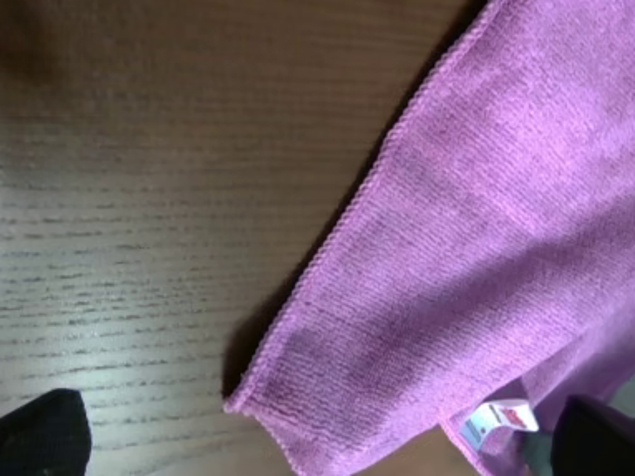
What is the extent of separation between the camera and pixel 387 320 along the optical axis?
0.701 ft

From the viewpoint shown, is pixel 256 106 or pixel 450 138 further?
pixel 450 138

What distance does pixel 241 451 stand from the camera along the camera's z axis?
0.210 m

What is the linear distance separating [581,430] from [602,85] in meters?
0.164

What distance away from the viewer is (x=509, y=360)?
0.782ft

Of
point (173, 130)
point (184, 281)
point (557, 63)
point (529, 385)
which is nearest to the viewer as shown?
point (173, 130)

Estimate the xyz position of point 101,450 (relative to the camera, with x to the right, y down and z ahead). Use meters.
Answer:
(-0.073, 0.072, 0.183)

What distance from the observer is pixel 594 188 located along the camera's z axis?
0.231m

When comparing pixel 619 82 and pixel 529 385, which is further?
pixel 529 385

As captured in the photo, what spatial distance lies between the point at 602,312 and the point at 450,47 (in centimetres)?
16.1

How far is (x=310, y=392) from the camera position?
208 millimetres

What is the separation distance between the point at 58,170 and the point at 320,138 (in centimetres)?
7.6

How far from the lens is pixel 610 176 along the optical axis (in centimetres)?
23.2

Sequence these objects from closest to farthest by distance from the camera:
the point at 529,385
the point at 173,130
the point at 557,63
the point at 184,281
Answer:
the point at 173,130 < the point at 184,281 < the point at 557,63 < the point at 529,385

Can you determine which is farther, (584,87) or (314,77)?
(584,87)

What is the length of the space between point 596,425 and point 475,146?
0.128m

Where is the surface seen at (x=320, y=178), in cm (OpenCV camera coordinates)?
(0.1, -1.9, 17.5)

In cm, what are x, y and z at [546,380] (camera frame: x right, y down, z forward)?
(11.6, 7.2, 27.3)

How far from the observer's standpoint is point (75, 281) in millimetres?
155

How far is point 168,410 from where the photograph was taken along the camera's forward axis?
18.8cm

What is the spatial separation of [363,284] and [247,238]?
5.3cm

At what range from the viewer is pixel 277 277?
0.603ft

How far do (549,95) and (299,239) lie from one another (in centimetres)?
10.8
